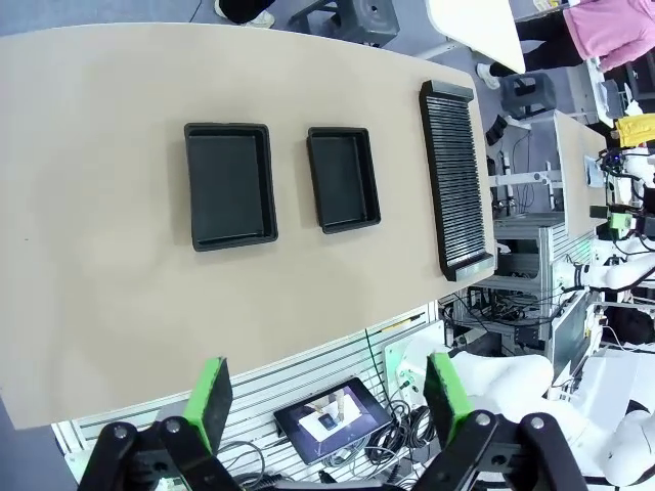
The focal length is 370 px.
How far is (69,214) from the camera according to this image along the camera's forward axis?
0.427 m

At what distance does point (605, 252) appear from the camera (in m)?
1.996

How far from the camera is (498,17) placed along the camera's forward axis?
42.81 inches

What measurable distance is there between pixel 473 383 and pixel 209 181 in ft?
2.369

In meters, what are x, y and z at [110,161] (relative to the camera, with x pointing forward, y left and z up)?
(0.457, 0.315, 0.129)

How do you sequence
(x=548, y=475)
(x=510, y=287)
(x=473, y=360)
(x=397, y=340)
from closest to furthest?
(x=548, y=475)
(x=473, y=360)
(x=397, y=340)
(x=510, y=287)

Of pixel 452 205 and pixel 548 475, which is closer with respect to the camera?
pixel 548 475

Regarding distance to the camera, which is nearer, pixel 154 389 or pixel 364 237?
pixel 154 389

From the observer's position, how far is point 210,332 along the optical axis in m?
0.558

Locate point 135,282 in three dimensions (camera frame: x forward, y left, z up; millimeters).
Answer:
(489, 282, -48)

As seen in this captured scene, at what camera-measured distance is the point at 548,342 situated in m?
1.585

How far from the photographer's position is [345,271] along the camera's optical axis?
70.4cm

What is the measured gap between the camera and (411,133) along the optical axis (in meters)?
0.799

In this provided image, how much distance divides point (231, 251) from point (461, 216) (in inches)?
22.81

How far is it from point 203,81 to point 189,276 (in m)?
0.313

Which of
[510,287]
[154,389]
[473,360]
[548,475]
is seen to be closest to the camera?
[548,475]

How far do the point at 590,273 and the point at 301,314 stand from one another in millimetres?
1575

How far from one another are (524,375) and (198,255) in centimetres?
73.9

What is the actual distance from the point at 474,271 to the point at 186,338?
0.696m

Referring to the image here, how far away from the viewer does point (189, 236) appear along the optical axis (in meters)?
0.534

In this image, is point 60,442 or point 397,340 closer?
point 60,442

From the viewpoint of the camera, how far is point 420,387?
38.23 inches

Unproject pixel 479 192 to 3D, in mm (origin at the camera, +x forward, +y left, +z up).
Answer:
(922, -404, 154)
